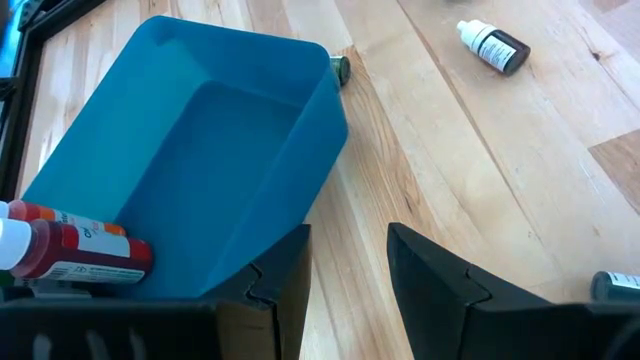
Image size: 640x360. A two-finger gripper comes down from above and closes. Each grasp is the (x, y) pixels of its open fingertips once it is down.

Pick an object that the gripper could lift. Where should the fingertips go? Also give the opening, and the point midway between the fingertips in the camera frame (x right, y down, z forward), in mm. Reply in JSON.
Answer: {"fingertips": [[462, 71], [509, 30]], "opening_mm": 39, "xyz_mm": [105, -85, 206]}

